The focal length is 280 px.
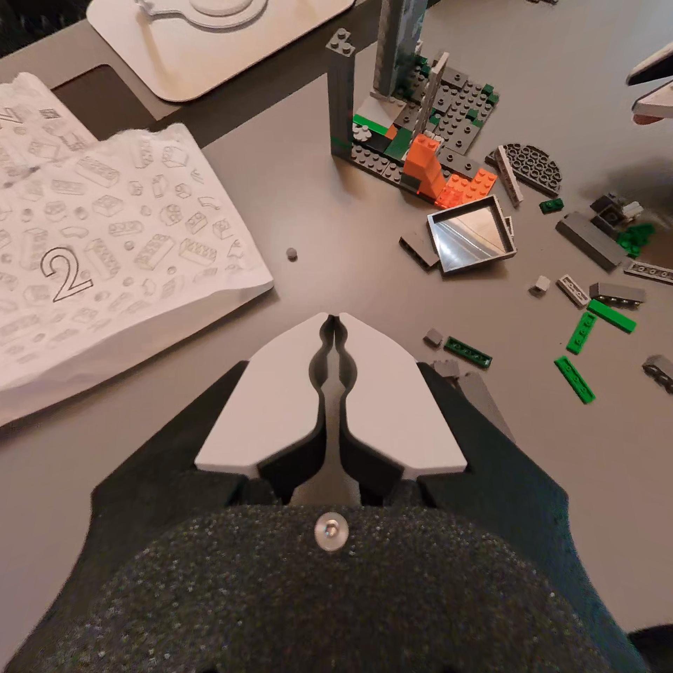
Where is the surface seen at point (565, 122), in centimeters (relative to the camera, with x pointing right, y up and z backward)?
(19.9, 18.6, -24.5)

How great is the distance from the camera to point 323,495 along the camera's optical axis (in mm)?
177

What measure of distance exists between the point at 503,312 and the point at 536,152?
14.3cm

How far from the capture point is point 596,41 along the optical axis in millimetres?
268

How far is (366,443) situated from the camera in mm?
68

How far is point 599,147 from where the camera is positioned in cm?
23.9

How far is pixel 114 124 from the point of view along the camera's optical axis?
0.800 ft

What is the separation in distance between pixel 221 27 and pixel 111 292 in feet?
0.87

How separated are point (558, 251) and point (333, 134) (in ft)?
0.64

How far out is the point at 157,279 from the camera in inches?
8.13

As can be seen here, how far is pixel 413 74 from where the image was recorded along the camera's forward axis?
0.825ft

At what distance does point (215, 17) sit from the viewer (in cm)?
26.3

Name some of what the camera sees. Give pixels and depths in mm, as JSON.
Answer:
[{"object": "tiny grey round stud", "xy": [291, 253], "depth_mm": 213}, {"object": "printed paper bag", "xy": [109, 236], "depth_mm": 210}]

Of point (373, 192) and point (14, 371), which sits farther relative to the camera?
point (373, 192)

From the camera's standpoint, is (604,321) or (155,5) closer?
(604,321)

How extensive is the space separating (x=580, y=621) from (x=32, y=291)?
0.31m

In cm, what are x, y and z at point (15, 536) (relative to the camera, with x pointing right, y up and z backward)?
(-19.3, -12.0, -17.0)

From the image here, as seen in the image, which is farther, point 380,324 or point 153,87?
point 153,87
